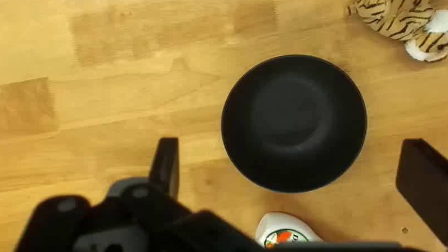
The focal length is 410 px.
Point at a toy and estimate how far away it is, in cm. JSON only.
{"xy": [394, 8], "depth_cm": 46.3}
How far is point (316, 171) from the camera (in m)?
0.52
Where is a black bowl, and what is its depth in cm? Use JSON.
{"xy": [294, 117], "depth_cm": 54.9}
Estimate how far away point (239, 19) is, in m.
0.53
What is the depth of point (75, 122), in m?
0.58
